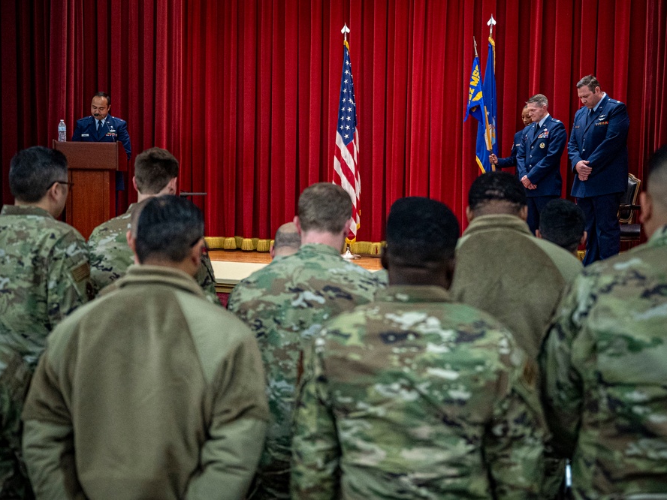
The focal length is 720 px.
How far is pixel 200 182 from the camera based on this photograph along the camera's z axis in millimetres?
8669

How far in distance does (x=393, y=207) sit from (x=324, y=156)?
6.69m

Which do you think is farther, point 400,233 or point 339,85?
point 339,85

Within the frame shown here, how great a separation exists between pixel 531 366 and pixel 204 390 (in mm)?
638

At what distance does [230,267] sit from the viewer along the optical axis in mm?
6466

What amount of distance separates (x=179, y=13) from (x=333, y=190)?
6730 mm

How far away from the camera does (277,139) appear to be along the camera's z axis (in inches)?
330

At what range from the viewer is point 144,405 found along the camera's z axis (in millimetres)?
1390

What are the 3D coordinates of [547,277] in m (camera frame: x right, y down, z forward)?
(0.63, 0.08, 2.09)

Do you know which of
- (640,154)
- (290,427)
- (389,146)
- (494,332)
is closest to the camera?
(494,332)

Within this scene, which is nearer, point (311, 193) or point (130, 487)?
point (130, 487)

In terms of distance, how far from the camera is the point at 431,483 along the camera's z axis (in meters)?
1.31

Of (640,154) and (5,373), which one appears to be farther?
(640,154)

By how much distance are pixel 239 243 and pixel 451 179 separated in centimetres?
264

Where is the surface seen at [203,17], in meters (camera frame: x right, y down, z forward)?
(-1.53, -2.73, 8.44)

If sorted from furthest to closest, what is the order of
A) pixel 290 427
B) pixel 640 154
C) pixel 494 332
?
pixel 640 154
pixel 290 427
pixel 494 332

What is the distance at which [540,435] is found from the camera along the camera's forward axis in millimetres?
1346

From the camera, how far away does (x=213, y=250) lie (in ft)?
27.8

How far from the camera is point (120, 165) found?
246 inches

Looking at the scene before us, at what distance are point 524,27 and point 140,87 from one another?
172 inches

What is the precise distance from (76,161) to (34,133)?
2.68 meters

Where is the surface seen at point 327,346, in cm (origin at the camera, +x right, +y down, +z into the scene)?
(-1, 19, 137)

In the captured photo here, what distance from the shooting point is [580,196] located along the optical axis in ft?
18.4
